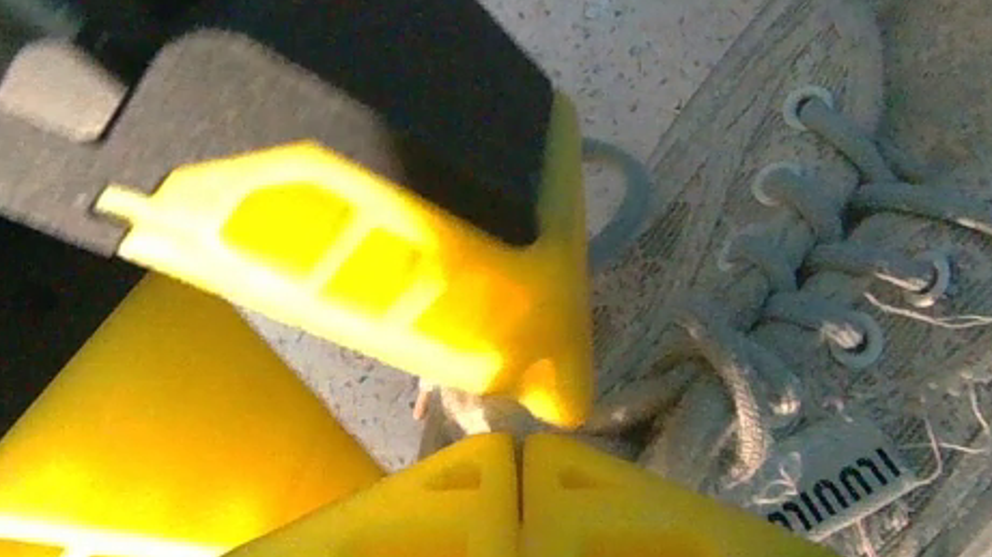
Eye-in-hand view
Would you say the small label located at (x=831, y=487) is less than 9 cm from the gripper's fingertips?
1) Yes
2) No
1
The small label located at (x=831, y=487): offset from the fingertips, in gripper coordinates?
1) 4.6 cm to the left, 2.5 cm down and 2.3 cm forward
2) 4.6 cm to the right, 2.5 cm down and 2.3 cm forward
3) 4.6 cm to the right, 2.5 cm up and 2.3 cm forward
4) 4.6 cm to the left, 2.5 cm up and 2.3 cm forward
2
